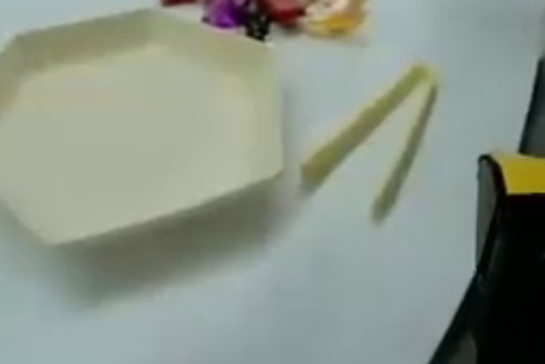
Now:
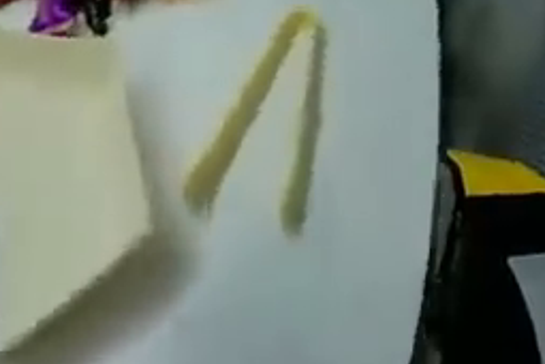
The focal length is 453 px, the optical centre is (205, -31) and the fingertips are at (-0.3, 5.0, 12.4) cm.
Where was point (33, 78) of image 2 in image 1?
[197, 58]
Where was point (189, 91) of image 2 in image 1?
[322, 103]
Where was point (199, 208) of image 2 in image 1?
[307, 189]
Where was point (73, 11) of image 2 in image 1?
[238, 23]
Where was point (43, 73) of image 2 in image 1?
[208, 57]
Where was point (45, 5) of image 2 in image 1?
[215, 12]
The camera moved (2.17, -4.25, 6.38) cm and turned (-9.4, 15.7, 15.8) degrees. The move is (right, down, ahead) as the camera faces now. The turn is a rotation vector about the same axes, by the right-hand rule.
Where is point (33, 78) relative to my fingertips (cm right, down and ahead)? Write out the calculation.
In image 1: (197, 58)
Lens distortion: too large to triangulate
Estimated depth ≈ 26.8 cm
Right of the camera ≈ -11.0 cm
Down from the camera ≈ 6.9 cm
From the fingertips = (right, down, depth) − fingertips = (-11.0, 6.9, 26.8) − (-0.3, 5.0, 12.4) = (-10.7, 1.9, 14.4) cm
If I closed now, would that point be between the fingertips? no
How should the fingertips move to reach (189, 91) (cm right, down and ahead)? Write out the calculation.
In image 1: (322, 103)
Lens distortion: small
Without the rotation = (322, 103) rotated by (9.4, -15.7, -15.8) degrees = (215, 5)
Disparity in y = 5 − 91 = -86 px
Pixels from centre = 5 − (-31) = 36 px
Depth = (focal length × move down − pixels from centre × move ahead) / disparity = (453 × (-4.25) − 36 × 6.38) / (-86) = (-1925.25 − 229.68) / (-86) = -2154.93 / (-86) = 25.1 cm
Right of the camera = (x − centre x) × depth / focal length = (189 − 205) × 25.1 / 453 = -0.9 cm
Down from the camera = (y − centre y) × depth / focal length = (91 − (-31)) × 25.1 / 453 = 6.8 cm
From the fingertips = (right, down, depth) − fingertips = (-0.9, 6.8, 25.1) − (-0.3, 5.0, 12.4) = (-0.6, 1.8, 12.7) cm
If I closed now, would that point be between the fingertips? no
